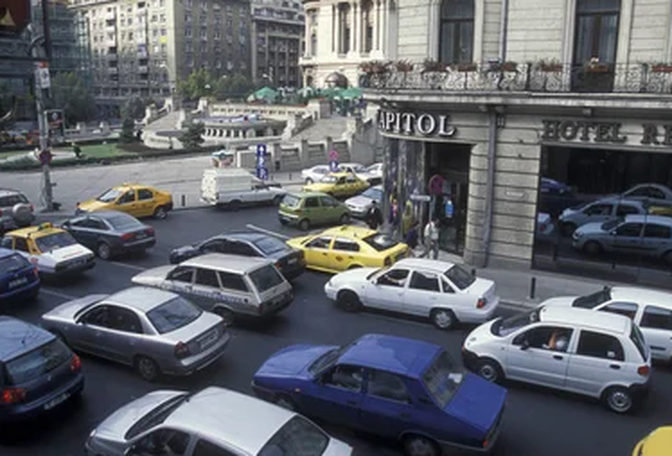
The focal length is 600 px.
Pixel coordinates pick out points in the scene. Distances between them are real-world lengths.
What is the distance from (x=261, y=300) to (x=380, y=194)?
1449cm

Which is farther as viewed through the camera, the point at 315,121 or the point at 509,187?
the point at 315,121

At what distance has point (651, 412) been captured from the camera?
33.7 feet

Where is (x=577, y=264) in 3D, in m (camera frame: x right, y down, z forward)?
(7.73, 1.17, 18.96)

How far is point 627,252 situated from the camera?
18.4 metres

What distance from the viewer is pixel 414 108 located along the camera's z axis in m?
19.9

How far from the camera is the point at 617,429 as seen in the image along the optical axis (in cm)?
969

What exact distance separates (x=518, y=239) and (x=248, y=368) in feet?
34.0

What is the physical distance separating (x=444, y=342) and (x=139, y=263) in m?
10.8

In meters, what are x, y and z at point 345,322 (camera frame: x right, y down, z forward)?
(0.25, 2.26, 14.57)

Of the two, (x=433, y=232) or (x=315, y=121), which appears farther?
(x=315, y=121)

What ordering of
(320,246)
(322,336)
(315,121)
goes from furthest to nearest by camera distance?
(315,121)
(320,246)
(322,336)

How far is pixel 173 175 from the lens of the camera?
39831 millimetres

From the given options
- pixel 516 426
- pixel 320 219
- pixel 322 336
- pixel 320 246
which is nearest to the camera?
pixel 516 426

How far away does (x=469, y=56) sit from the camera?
63.2ft

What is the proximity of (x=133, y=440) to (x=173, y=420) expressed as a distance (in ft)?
2.54

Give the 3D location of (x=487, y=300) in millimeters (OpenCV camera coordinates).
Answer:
(3533, 1680, 13887)

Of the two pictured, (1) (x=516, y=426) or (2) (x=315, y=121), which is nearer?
(1) (x=516, y=426)

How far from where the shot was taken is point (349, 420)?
9172 millimetres

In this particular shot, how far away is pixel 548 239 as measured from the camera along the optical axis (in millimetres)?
18953

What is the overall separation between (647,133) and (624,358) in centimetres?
886

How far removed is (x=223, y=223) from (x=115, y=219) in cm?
662

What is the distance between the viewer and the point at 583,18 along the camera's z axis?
57.3ft
